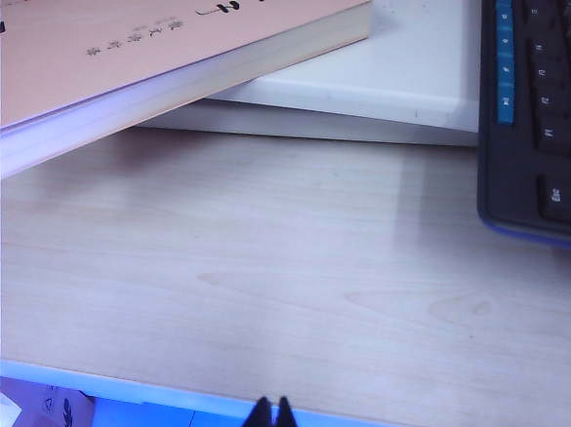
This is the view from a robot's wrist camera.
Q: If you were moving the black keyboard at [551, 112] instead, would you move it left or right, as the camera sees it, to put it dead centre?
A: left
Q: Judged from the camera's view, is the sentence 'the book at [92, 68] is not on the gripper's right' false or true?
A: true
